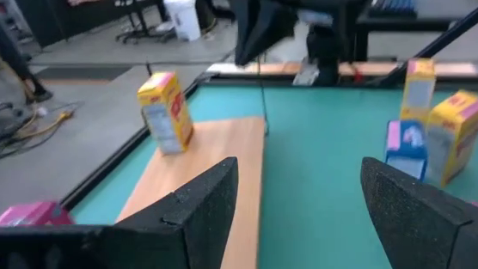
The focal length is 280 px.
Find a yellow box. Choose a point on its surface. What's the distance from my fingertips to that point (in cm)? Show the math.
Where the fingertips would meet: at (301, 169), depth ≈ 11.0 cm
Yellow box: at (161, 95), depth ≈ 41.9 cm
Forward = object depth - fingertip depth = 41.9 - 11.0 = 30.9 cm
Right of the fingertips ≈ -18.2 cm
Down from the fingertips ≈ -5.7 cm
Total distance = √(forward² + right² + down²) = √(30.9² + (-18.2)² + (-5.7)²) = 36.3 cm
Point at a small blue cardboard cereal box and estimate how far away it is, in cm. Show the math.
Position in the image: (405, 150)
Edges: (386, 149), (427, 151)
Apparent size = √((427 - 386)² + (151 - 149)²) = 41 px
Real size ≈ 4.3 cm
Depth = focal length · real size / apparent size = 280 · 4.3 / 41 = 29.4 cm
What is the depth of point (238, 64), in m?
0.33
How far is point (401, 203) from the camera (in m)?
0.08
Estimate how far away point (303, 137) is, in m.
0.54
